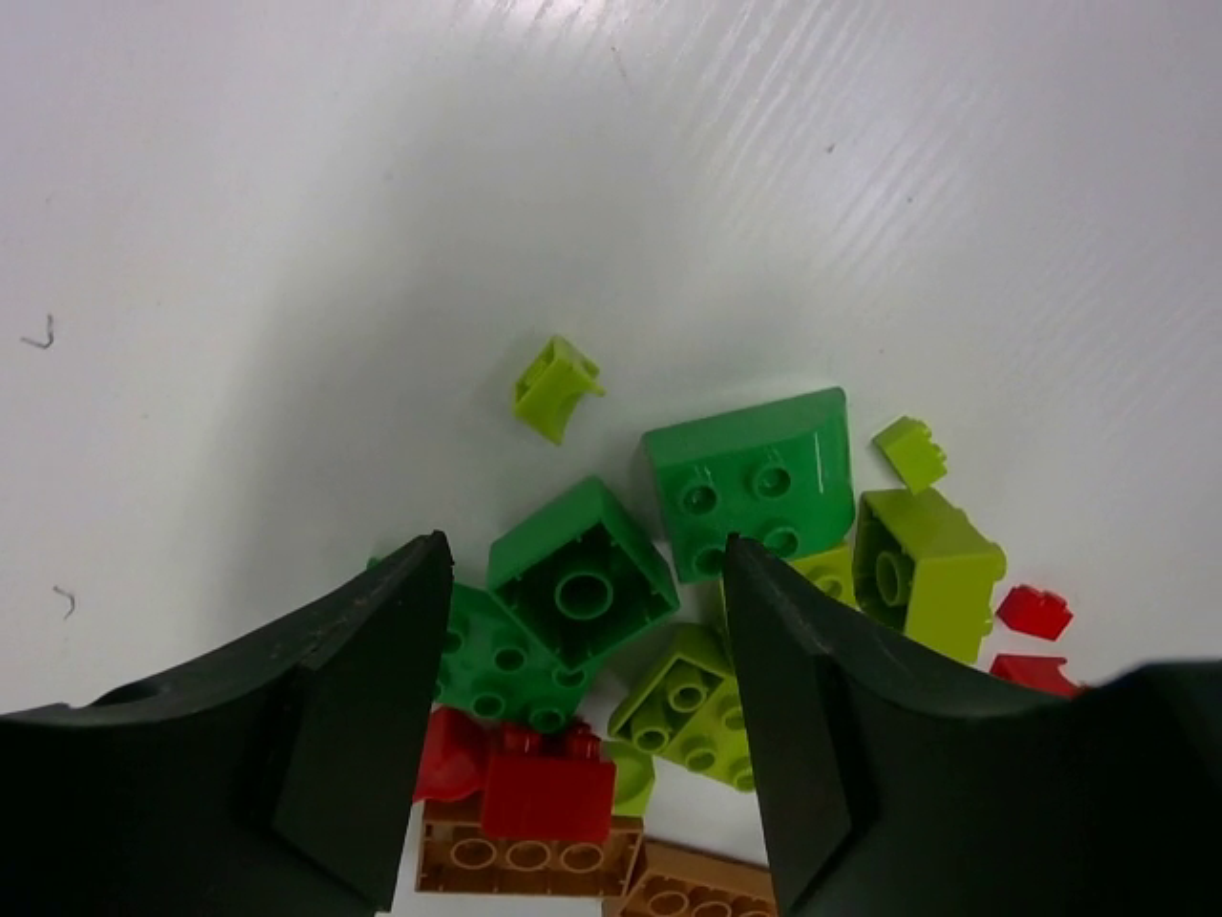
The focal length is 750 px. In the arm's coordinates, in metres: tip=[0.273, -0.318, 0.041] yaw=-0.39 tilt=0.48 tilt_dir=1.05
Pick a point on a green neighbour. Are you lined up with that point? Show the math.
Green neighbour: at (493, 669)
Spot straight below the gripper: (582, 520)
Offset right in the image: about -0.023 m
Offset up in the image: about -0.047 m
Image right, in the arm's axes = (cos(yaw), sin(yaw)) = (cos(-0.39), sin(-0.39)) = (0.925, -0.380)
Image up, in the arm's axes = (-sin(yaw), cos(yaw)) = (0.380, 0.925)
Move = offset right * image right + offset up * image up = -0.023 * (0.925, -0.380) + (-0.047) * (0.380, 0.925) = (-0.039, -0.035) m
New position = tip + move = (0.273, -0.318) + (-0.039, -0.035) = (0.234, -0.353) m
Distance to move = sqrt((-0.039)^2 + (-0.035)^2) = 0.052 m
Lined up (within 0.02 m)? 0.052 >= 0.02, so no
